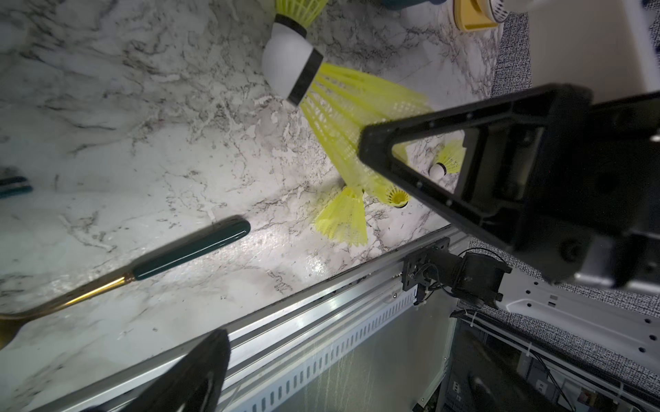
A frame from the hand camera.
Distance of the shuttlecock seen at column 340, row 222 from the lens? Use a full sentence.

The picture puts the shuttlecock seen at column 340, row 222 at a depth of 23 cm.

Distance of the dark handle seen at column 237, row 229 from the lens? Use a full sentence.

The picture puts the dark handle at a depth of 20 cm.

In the left-right direction, how far is the dark handle from the fingers? Use a full sentence.

Taken left-right from the claw, the dark handle is located 8 cm left.

